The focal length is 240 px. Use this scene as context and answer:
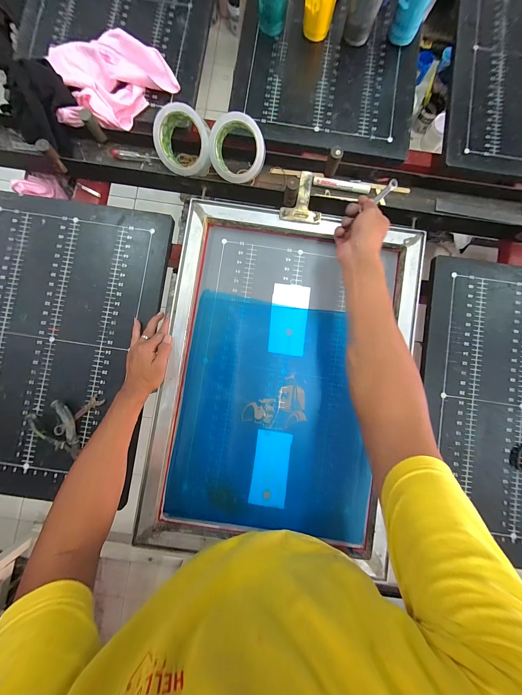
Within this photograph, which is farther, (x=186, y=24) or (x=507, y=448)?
(x=186, y=24)

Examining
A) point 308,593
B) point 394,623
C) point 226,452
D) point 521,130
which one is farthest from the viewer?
point 521,130

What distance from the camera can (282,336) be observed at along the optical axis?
48.7 cm

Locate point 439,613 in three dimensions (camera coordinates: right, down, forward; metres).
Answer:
(0.131, 0.196, 0.175)

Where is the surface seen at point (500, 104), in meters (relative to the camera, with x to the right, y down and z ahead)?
(0.539, -0.548, 0.538)

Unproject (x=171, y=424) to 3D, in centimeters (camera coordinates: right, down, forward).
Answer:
(-17.0, 14.7, 45.5)

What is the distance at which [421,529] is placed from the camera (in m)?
0.207

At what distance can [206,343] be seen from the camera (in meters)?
0.483

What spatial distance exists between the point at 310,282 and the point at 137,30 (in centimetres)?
68.6

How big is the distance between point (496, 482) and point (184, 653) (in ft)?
1.964

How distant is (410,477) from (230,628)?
0.709 ft

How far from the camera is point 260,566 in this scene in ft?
0.961

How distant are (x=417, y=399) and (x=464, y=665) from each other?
214 millimetres

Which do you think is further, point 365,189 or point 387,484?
point 365,189

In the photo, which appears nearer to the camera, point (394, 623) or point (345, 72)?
point (394, 623)

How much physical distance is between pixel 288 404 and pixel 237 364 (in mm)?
130

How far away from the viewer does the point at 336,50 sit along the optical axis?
53.9cm

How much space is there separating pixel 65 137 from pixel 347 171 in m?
0.582

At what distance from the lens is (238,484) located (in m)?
0.469

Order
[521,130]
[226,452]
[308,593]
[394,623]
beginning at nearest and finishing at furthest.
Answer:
[394,623] < [308,593] < [226,452] < [521,130]

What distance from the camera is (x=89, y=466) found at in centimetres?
34.7

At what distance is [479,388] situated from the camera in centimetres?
48.3

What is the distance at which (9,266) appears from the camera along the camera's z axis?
0.495 meters
